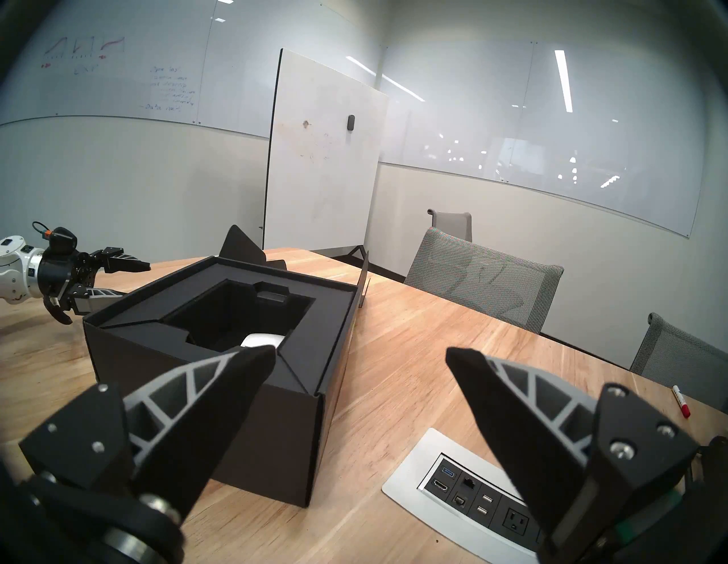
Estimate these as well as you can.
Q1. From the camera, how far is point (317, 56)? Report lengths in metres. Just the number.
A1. 2.11

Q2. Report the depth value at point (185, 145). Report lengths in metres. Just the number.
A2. 1.66

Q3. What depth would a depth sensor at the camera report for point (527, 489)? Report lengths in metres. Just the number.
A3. 0.06

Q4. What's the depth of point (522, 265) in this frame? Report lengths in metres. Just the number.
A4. 0.79

